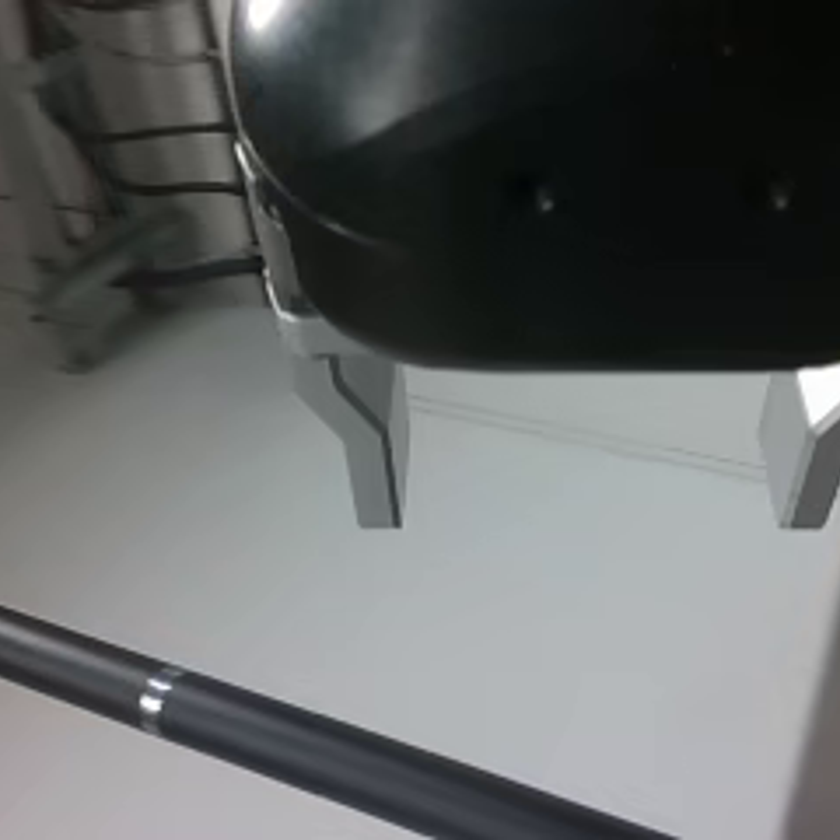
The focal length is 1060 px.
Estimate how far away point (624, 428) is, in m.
1.665
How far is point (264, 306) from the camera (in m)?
2.114
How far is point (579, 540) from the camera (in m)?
1.521
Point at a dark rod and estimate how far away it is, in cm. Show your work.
Position in the image: (197, 712)
Edges: (193, 747), (216, 681)
Apparent size = sqrt((216 - 193)^2 + (747 - 681)^2) = 70 px
True size ≈ 2.8 cm
Distance = focal length * true size / apparent size = 1060 * 2.8 / 70 = 42.4 cm
